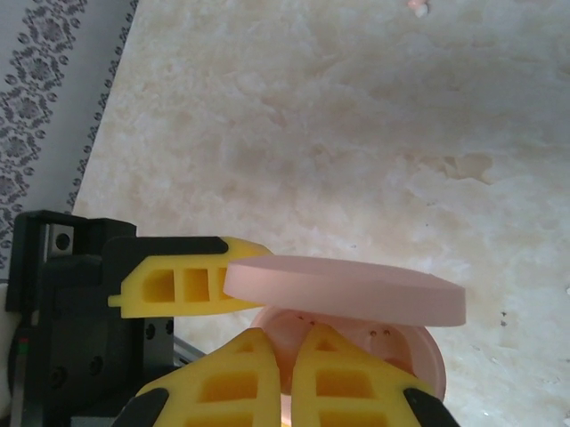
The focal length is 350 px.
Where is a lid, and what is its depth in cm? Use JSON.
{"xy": [385, 294], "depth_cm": 6.9}
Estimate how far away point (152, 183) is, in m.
0.480
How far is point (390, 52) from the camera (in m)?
0.360
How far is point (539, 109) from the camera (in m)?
0.299
